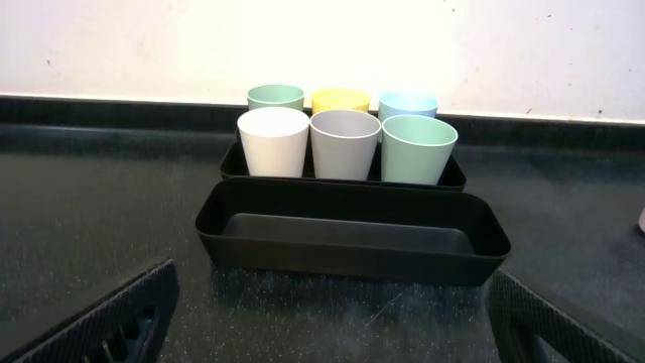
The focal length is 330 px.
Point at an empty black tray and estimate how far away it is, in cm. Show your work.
Location: (348, 254)
Opposite edges: (198, 216), (509, 243)
Apparent size = √((509 - 198)² + (243 - 216)²) = 312 px
Actual size ≈ 26.3 cm
Depth = focal length × actual size / apparent size = 330 × 26.3 / 312 = 27.8 cm
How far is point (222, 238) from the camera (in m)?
0.263
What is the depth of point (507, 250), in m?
0.257
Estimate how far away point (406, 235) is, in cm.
32.9
